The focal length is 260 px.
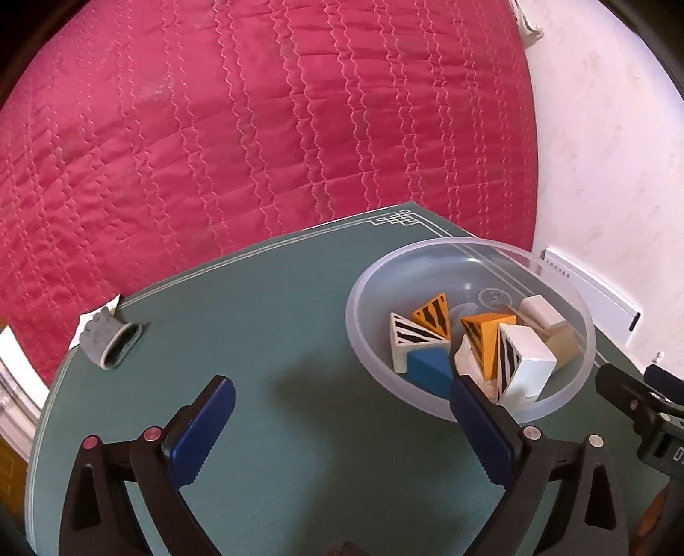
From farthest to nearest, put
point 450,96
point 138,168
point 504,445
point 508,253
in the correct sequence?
point 450,96
point 138,168
point 508,253
point 504,445

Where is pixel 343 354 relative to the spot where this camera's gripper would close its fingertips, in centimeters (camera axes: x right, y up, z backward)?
(0.0, -1.2, -9.3)

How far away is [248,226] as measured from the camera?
17.26 inches

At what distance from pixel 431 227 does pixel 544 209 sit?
0.57 meters

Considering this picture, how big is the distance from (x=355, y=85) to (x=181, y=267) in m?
0.46

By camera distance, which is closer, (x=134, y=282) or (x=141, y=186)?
(x=141, y=186)

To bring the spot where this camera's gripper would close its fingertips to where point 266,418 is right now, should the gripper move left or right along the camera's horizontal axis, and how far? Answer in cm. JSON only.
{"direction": "left", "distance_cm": 6.0}

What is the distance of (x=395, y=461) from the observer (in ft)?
0.47

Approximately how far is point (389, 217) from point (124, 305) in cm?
53.0

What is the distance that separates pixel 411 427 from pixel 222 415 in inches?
4.86

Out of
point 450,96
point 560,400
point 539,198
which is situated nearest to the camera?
point 560,400

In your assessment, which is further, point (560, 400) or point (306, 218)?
point (306, 218)

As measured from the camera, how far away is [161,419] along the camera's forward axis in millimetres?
186

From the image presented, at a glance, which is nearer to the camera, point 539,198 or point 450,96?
point 450,96

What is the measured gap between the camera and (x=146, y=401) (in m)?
0.20

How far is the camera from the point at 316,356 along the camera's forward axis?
228 millimetres

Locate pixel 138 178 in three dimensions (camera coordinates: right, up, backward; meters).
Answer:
(-0.359, 0.214, -0.319)

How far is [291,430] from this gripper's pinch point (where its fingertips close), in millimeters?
82

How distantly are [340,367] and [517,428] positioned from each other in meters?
0.16

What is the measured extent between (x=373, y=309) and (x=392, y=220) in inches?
9.96

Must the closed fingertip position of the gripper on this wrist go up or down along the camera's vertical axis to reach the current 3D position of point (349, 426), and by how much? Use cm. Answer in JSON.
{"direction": "down", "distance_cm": 5.3}

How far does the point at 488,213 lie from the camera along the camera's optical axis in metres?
0.57

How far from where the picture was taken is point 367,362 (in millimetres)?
171

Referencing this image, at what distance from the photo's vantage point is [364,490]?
0.430 feet

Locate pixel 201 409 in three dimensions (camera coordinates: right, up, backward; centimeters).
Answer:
(-5.1, -4.0, -7.9)

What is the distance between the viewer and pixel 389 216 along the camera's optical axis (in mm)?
450

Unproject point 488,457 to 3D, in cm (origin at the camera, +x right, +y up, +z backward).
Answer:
(4.8, -5.3, -6.7)
